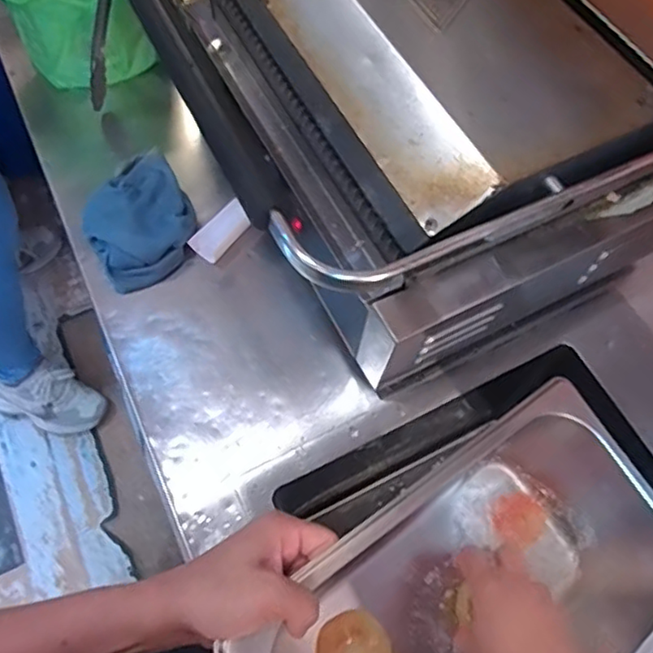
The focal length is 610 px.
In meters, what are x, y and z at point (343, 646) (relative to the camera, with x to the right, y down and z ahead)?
(0.011, 0.227, 0.448)

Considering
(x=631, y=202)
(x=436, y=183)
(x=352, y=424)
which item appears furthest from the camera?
(x=352, y=424)

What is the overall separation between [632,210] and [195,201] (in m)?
0.515

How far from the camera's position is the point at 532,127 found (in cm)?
42.6

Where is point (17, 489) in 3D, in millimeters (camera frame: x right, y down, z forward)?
(-659, 345, 1284)

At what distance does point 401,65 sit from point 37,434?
118.4 cm

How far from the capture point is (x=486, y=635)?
1.298 feet

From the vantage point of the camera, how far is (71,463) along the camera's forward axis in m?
1.302

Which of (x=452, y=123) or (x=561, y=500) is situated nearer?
(x=452, y=123)

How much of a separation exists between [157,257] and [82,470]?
903 mm

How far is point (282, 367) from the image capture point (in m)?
0.554

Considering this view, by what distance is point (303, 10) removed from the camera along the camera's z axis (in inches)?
19.32

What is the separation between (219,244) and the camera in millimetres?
573

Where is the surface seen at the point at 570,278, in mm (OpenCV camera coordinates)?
(212, -42, 540)

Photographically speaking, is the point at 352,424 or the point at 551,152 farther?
the point at 352,424

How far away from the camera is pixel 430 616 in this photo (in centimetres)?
48.0

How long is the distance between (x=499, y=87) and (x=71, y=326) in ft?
4.069

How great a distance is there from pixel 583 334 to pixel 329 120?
302mm

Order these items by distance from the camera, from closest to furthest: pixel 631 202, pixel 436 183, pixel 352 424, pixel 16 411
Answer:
pixel 436 183 → pixel 631 202 → pixel 352 424 → pixel 16 411

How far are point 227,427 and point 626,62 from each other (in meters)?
0.433

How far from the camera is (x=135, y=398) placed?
0.527m

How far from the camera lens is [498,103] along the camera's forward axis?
433 millimetres

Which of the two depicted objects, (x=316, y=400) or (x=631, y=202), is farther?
(x=316, y=400)
